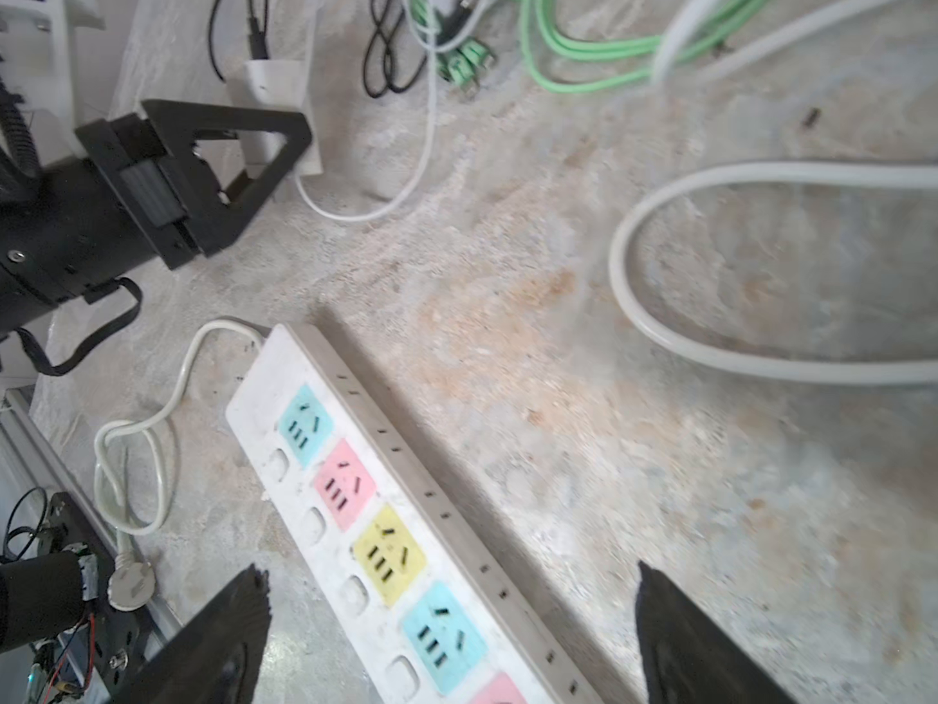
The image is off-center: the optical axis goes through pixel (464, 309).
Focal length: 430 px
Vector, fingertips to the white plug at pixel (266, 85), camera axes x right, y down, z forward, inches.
(-3.9, -7.3, 5.6)

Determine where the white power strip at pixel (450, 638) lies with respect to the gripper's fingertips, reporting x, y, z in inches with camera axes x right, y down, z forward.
(0.1, 2.7, 3.9)

